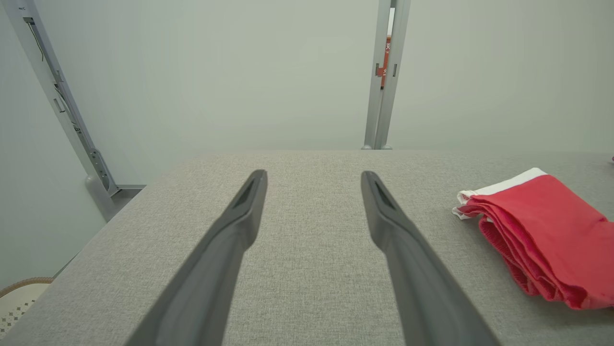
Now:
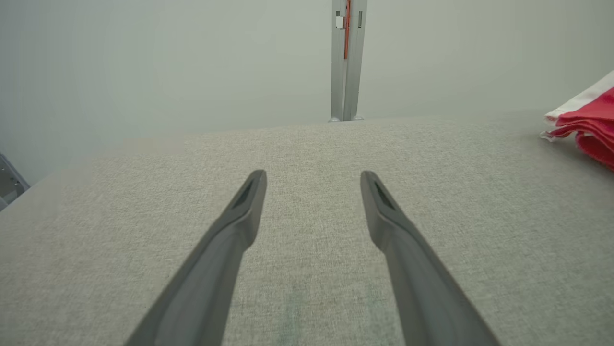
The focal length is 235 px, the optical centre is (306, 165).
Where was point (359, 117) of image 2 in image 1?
[388, 146]
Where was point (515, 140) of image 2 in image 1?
[508, 174]
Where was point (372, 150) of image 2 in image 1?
[400, 172]
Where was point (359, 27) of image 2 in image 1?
[393, 75]
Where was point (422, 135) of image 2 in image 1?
[437, 165]
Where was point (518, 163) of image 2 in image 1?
hidden
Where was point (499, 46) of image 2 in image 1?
[514, 95]
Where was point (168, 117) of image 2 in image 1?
[233, 135]
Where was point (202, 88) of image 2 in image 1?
[263, 115]
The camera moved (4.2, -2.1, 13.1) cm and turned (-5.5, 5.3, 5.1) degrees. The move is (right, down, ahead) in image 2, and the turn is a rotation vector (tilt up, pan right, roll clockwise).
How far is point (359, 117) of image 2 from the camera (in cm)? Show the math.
Same point in image 1: (388, 146)
Lens distortion: small
Without the rotation = (388, 146) rotated by (5.5, -5.3, -5.1) degrees = (362, 118)
Parallax in x = 362 - 359 = 3 px, too small to triangulate
Depth by eye: about 67.9 cm
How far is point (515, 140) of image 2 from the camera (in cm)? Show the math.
Same point in image 1: (508, 174)
Lens distortion: too large to triangulate
Depth by eye: about 28.6 cm
